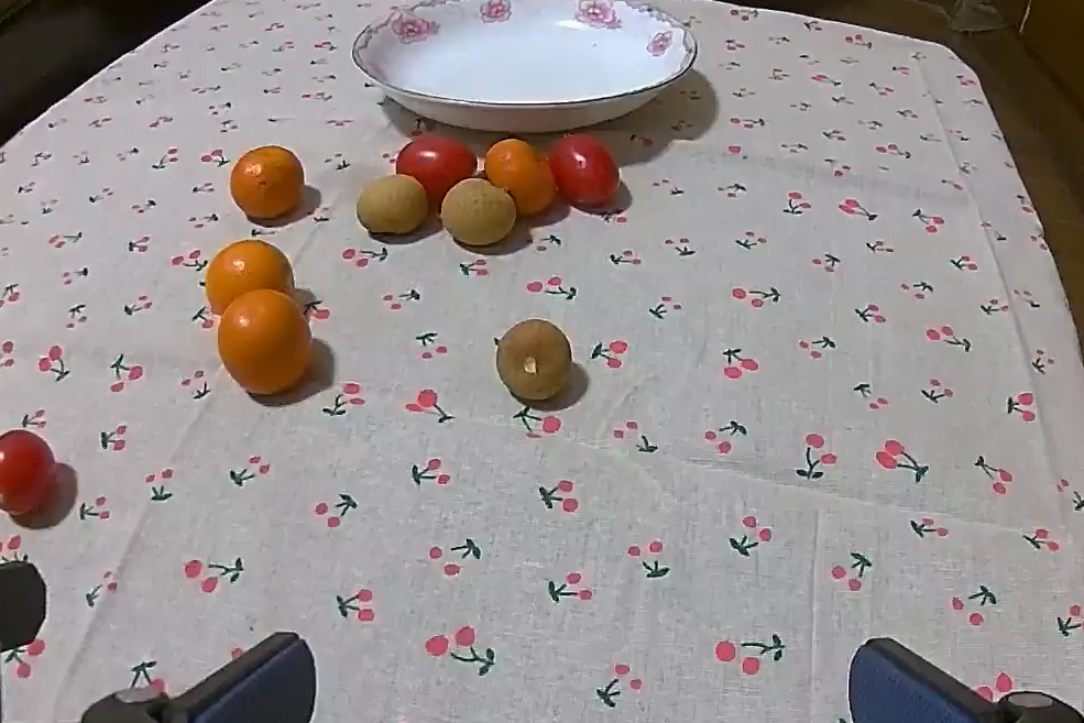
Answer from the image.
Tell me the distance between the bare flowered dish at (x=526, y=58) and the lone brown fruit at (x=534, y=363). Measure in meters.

Around 0.275 m, point to point.

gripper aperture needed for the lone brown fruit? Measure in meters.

My estimate is 0.026 m.

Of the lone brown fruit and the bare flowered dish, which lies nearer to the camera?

The lone brown fruit sits closer.

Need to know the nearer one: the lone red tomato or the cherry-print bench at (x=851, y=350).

The nearer one is the lone red tomato.

